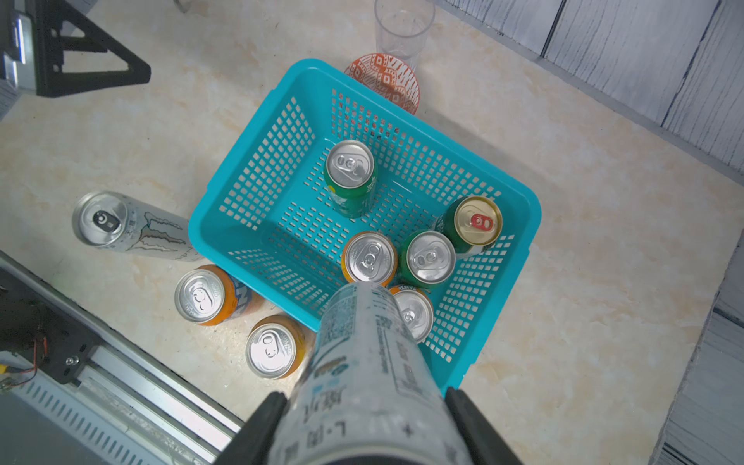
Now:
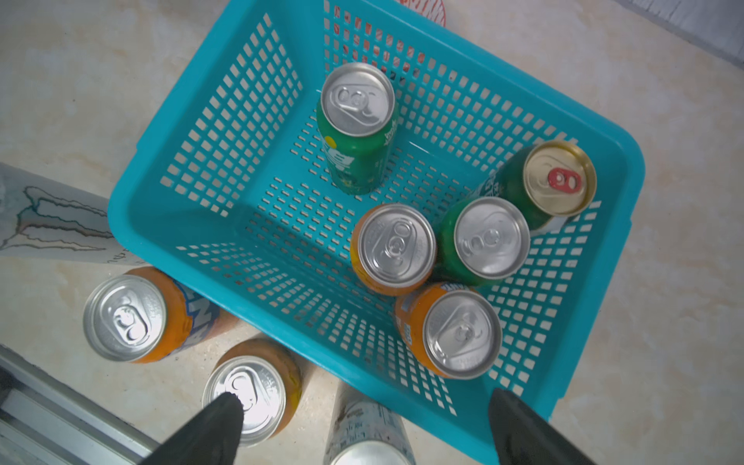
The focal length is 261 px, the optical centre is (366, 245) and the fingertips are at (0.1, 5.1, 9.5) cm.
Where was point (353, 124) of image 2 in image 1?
[346, 180]
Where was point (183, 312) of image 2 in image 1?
[233, 294]
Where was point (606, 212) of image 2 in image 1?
[514, 243]
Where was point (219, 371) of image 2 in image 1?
[255, 332]
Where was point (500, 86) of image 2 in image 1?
[448, 154]
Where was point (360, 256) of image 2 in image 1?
[346, 265]
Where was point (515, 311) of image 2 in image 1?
[451, 306]
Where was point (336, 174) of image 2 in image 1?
[336, 205]
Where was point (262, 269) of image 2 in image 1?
[280, 269]
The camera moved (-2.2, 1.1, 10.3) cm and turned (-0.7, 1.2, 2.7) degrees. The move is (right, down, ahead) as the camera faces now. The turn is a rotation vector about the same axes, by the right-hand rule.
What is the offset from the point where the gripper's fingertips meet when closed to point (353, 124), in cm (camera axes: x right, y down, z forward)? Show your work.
Same point in image 1: (346, 180)
Lens distortion: small
With the camera's turn undone = (346, 180) rotated by (0.7, -1.2, -2.7) degrees = (337, 178)
Parallax in y = 178 − 124 = 54 px
Pixels from centre = 178 − 245 = -67 px
Depth = (focal length × move down − pixels from centre × move ahead) ÷ parallax = (261 × 1.1 − (-67) × 10.3) ÷ 54 = (287.1 − (-690.1)) ÷ 54 = 977.2 ÷ 54 = 18.1 cm
Right of the camera ≈ -1.0 cm
Down from the camera ≈ -7.8 cm
Offset = (right, down, depth) − fingertips = (-1.0, -7.8, 18.1) − (0.1, 5.1, 9.5) = (-1.1, -12.9, 8.6) cm
Would closing now pinch that exact spot? no
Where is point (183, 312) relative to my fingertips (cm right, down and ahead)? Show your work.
Same point in image 1: (233, 294)
Lens distortion: small
With the camera's turn undone = (233, 294) rotated by (0.7, -1.2, -2.7) degrees = (229, 298)
Parallax in x = 229 − 183 = 46 px
Pixels from centre = 229 − 366 = -137 px
Depth = (focal length × move right − pixels from centre × move ahead) ÷ parallax = (261 × (-2.2) − (-137) × 10.3) ÷ 46 = (-574.2 − (-1411.1)) ÷ 46 = 836.9 ÷ 46 = 18.2 cm
Right of the camera ≈ -12.8 cm
Down from the camera ≈ 4.3 cm
Offset = (right, down, depth) − fingertips = (-12.8, 4.3, 18.2) − (0.1, 5.1, 9.5) = (-12.9, -0.8, 8.7) cm
Would closing now pinch that exact spot? no
